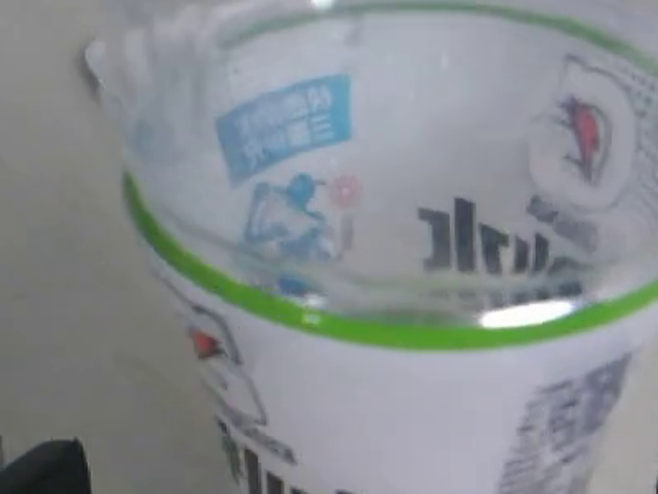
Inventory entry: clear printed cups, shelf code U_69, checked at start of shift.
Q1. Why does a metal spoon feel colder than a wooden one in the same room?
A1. Metal conducts heat away from your hand faster than wood does.

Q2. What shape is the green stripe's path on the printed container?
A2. It curves around the container as a ring.

Q3. Is point [23, 232] farther from the camera than point [374, 364]?
A3. yes

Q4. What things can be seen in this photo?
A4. A clear plastic cup with printed designs sits on a plain pale surface, with a dark object at the lower left edge.

Q5. Depth comparison between the point at [405, 403] and point [118, 258]: which is farther?
A5. Point [118, 258] lies farther out.

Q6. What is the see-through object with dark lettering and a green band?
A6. A plastic cup

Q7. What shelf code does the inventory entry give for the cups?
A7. U_69

